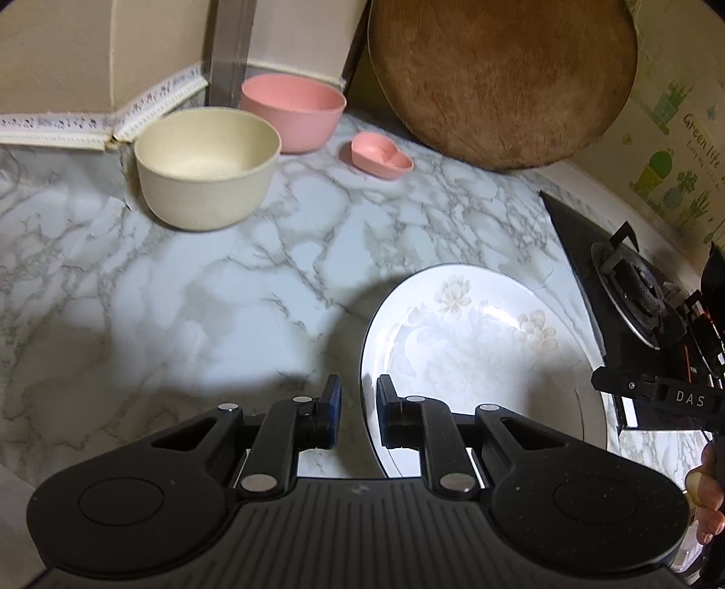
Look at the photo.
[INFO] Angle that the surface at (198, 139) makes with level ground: 78°
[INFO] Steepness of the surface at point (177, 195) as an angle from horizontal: 84°
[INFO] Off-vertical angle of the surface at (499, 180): 90°
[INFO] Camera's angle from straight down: 42°
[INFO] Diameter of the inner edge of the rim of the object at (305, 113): 3.9 inches
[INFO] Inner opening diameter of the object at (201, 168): 4.0 inches
